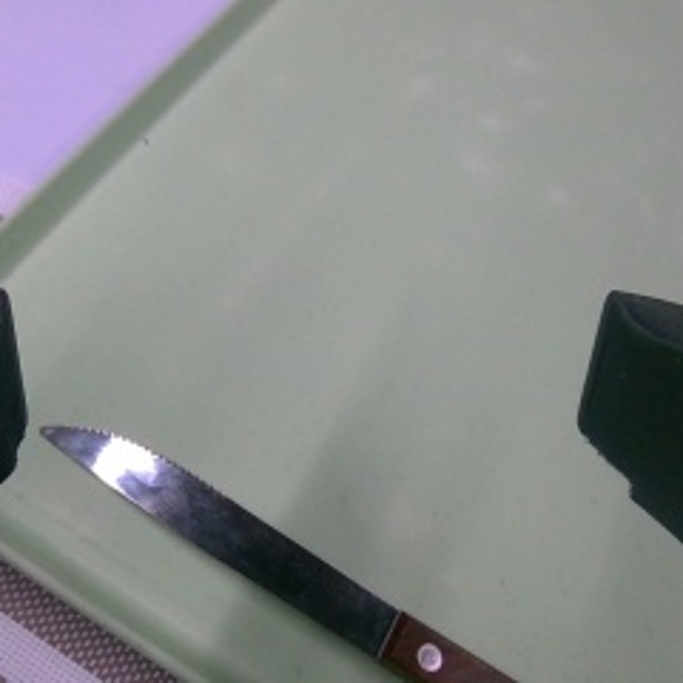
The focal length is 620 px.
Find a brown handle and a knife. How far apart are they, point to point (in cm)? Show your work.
Brown handle: pixel (419, 653), depth ≈ 15.4 cm
Knife: pixel (160, 488), depth ≈ 17.4 cm
Offset in the image plane ≈ 7.7 cm
Depth offset = 17.4 − 15.4 = 2.0 cm
Total distance = √(offset in the image plane² + depth offset²) = √(7.7² + 2.0²) = 8.0 cm
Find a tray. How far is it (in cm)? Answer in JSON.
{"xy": [314, 277], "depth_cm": 21.3}
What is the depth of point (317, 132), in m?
0.25
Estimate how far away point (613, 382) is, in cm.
8.4
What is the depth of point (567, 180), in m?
0.24
